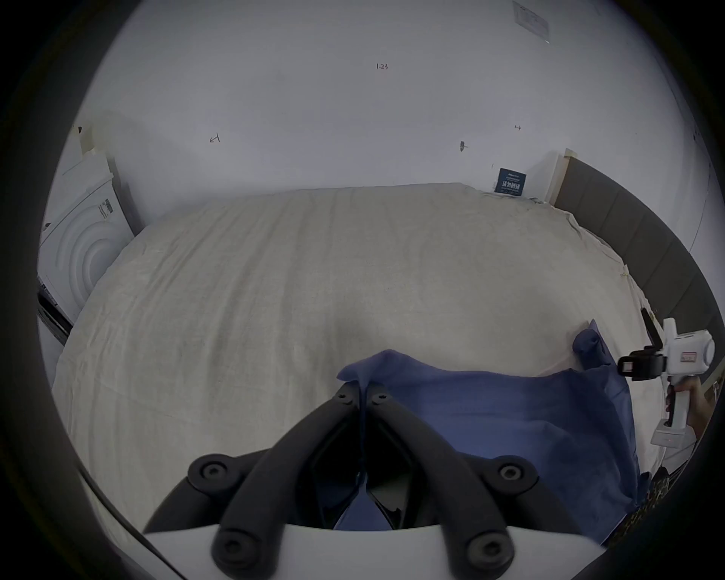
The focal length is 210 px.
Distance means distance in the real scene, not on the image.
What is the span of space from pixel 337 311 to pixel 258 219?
1.372 feet

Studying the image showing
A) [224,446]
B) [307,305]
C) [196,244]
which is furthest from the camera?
[196,244]

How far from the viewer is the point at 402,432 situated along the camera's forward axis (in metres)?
0.066

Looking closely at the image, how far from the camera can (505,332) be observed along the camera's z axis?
28.7cm

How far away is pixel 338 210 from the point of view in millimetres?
563

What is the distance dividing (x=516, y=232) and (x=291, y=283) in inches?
24.31

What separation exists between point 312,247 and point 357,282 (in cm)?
14.5

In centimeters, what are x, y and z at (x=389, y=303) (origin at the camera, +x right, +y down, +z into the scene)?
(4.0, 1.9, 32.8)

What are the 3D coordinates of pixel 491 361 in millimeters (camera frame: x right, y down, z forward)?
(180, 99, 257)

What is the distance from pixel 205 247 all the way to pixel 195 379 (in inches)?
14.56

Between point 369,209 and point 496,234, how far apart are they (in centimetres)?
35.8

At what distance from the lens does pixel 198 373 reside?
23.0cm

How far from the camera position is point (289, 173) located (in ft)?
2.370

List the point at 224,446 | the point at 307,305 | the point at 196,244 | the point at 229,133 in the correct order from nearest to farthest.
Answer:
the point at 224,446
the point at 307,305
the point at 196,244
the point at 229,133

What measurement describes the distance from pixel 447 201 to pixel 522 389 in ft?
1.985

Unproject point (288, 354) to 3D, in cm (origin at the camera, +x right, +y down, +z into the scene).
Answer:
(-9.8, 8.4, 26.4)

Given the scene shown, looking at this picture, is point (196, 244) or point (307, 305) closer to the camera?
point (307, 305)

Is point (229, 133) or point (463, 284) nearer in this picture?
point (463, 284)

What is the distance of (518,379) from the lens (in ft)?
0.693

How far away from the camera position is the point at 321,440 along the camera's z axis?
62mm

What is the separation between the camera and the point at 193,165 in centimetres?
61.0

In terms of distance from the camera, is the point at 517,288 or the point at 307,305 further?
the point at 517,288

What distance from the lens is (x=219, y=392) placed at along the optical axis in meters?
0.218
